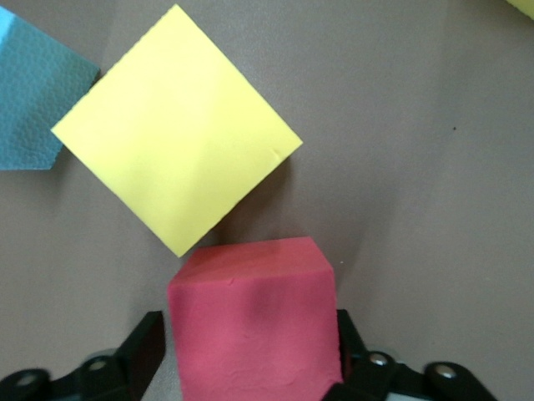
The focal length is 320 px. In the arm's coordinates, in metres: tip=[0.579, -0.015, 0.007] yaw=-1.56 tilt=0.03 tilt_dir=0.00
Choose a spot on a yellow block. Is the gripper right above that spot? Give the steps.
Yellow block: pixel (173, 129)
Spot straight below the gripper: (247, 319)
Gap right in the picture ≈ -0.021 m
Gap up in the picture ≈ 0.088 m
Picture right, in the arm's axes = (cos(yaw), sin(yaw)) = (cos(-1.56), sin(-1.56)) = (0.011, -1.000)
Picture up, in the arm's axes = (-sin(yaw), cos(yaw)) = (1.000, 0.011)
Move = gap right · picture right + gap up · picture up = -0.021 · (0.011, -1.000) + 0.088 · (1.000, 0.011) = (0.088, 0.022) m
Goal = tip + move = (0.579, -0.015) + (0.088, 0.022) = (0.667, 0.007) m
Length of the move = √(0.088² + 0.022²) = 0.091 m
Lined up (within 0.02 m)? 0.091 ≥ 0.02, so no
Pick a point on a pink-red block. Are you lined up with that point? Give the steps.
Pink-red block: pixel (253, 305)
Spot straight below the gripper: (247, 319)
Gap right in the picture ≈ 0.005 m
Gap up in the picture ≈ 0.026 m
Picture right, in the arm's axes = (cos(yaw), sin(yaw)) = (cos(-1.56), sin(-1.56)) = (0.011, -1.000)
Picture up, in the arm's axes = (-sin(yaw), cos(yaw)) = (1.000, 0.011)
Move = gap right · picture right + gap up · picture up = 0.005 · (0.011, -1.000) + 0.026 · (1.000, 0.011) = (0.026, -0.005) m
Goal = tip + move = (0.579, -0.015) + (0.026, -0.005) = (0.605, -0.020) m
Length of the move = √(0.026² + (-0.005)²) = 0.026 m
Lined up (within 0.02 m)? 0.026 ≥ 0.02, so no
